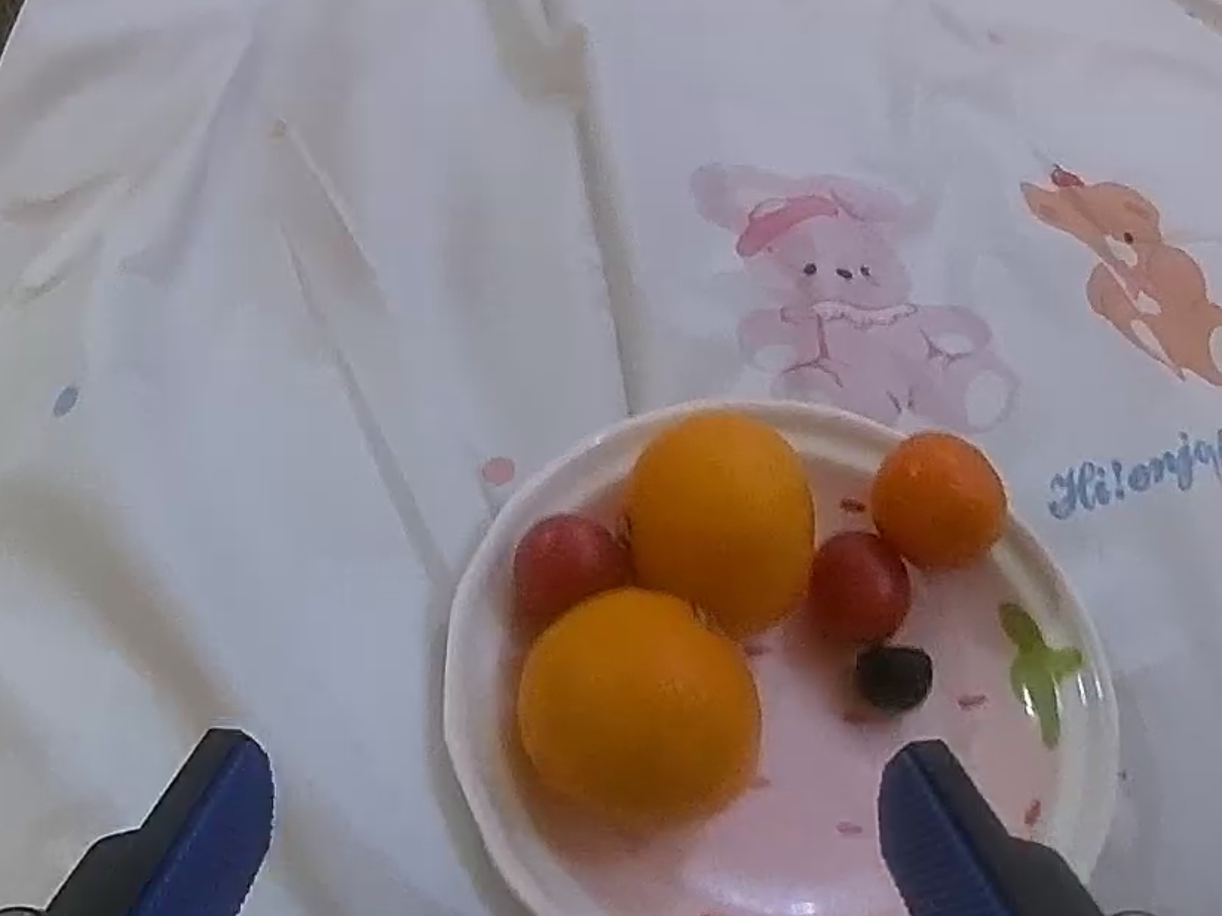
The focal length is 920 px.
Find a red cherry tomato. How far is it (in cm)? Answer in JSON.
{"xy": [860, 588], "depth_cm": 26.2}
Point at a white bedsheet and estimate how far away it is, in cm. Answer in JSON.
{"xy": [398, 146], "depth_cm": 35.5}
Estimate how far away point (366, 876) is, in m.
0.206
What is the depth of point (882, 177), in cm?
38.8
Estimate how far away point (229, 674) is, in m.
0.220
